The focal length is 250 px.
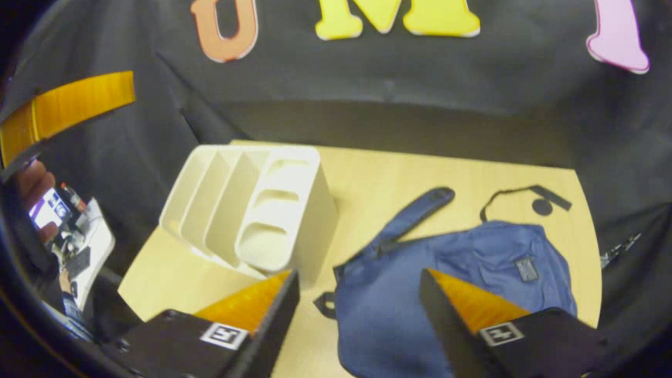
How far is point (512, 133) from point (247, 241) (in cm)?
59.8

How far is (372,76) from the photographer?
1.666 ft

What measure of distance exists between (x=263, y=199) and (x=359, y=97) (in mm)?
353

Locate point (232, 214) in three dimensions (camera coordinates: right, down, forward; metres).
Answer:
(-0.197, 0.054, 0.455)

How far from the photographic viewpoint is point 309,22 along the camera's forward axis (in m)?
0.453

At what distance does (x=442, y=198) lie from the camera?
52.3 centimetres

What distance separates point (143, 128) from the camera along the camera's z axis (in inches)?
28.24

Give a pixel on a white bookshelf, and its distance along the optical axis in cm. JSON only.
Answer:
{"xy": [257, 214], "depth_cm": 39.7}

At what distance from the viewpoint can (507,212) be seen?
0.464 meters

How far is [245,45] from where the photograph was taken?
1.791ft

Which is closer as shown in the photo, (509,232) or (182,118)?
(509,232)

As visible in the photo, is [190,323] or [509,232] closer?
[190,323]

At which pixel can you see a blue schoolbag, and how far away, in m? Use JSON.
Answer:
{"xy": [395, 308], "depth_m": 0.361}

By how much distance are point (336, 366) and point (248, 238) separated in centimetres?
29.7

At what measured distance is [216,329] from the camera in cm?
7.0

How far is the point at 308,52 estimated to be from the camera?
52.2 cm

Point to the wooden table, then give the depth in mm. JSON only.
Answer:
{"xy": [373, 178], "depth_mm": 635}

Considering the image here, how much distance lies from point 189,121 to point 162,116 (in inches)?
4.62

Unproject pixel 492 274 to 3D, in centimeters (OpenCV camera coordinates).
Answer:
(25.0, 15.9, 33.5)

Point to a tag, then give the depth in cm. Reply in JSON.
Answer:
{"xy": [542, 206], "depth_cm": 44.3}

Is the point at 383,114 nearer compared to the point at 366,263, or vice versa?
the point at 366,263
